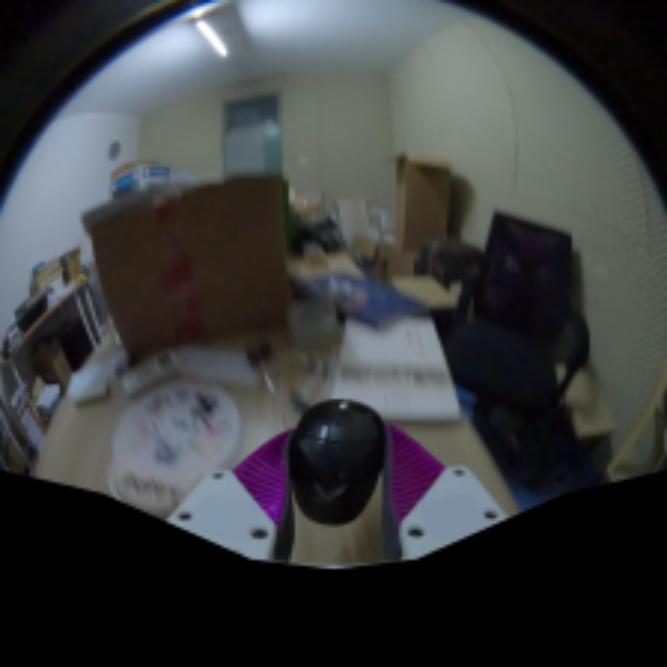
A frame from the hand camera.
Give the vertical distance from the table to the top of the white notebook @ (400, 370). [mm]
Roughly 17 millimetres.
